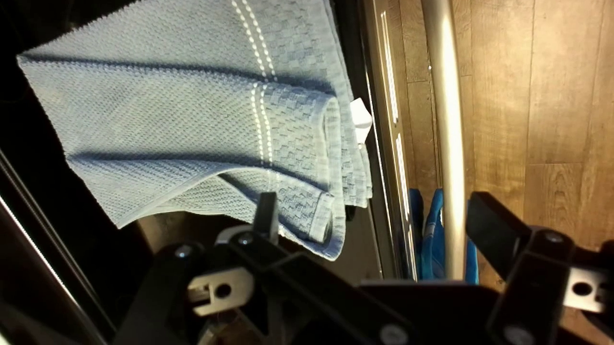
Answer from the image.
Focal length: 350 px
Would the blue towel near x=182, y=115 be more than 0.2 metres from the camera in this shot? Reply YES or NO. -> YES
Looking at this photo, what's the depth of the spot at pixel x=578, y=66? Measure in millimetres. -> Approximately 1003 millimetres
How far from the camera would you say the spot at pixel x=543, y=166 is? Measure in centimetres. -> Approximately 117.8 centimetres
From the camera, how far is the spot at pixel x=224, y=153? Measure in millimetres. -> Approximately 333 millimetres
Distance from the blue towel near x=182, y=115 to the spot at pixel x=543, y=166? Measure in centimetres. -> Approximately 123.3 centimetres
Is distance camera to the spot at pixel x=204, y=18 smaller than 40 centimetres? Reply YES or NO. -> YES
